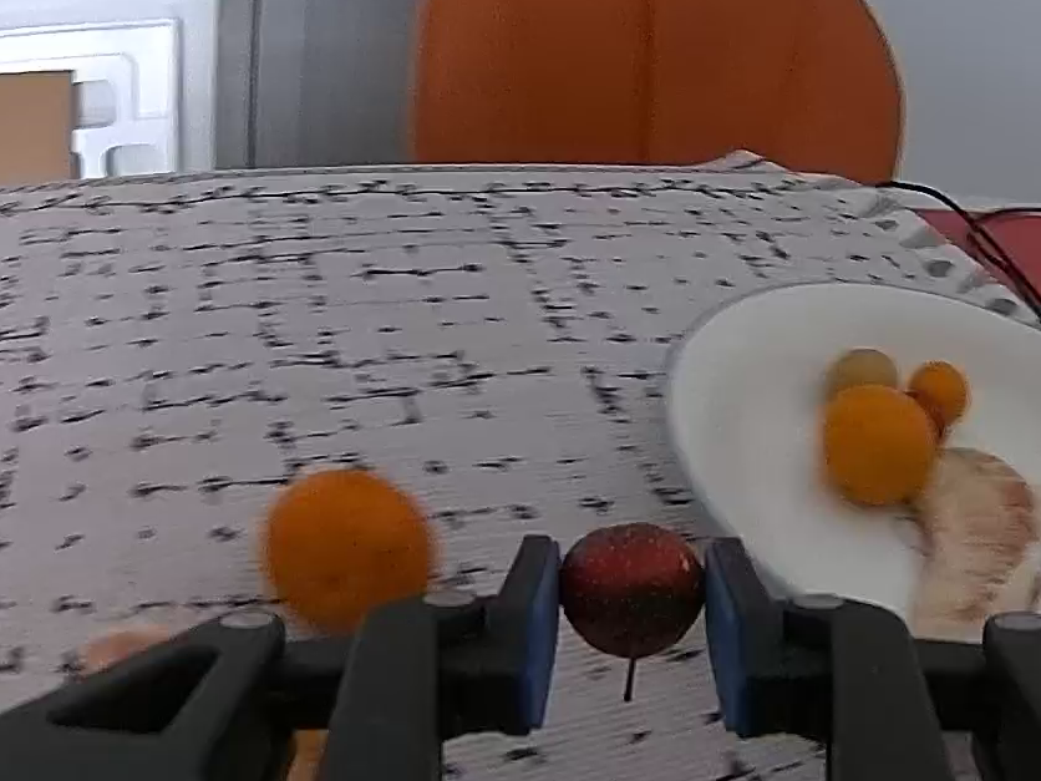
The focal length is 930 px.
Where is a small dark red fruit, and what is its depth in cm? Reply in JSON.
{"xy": [629, 584], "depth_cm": 13.6}
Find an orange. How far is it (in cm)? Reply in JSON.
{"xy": [878, 444], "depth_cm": 28.2}
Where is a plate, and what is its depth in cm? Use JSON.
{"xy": [746, 370], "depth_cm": 31.0}
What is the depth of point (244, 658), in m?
0.084
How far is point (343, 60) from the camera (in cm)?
157.1
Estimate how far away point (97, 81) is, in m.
1.375
